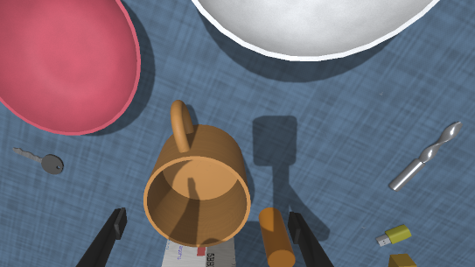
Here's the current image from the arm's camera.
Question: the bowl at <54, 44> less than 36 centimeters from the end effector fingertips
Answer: yep

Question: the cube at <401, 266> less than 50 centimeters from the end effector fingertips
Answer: yep

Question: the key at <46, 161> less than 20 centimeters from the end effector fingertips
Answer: nope

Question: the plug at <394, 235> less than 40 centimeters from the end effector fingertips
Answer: yep

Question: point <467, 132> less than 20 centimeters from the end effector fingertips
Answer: nope

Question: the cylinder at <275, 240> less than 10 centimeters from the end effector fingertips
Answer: nope

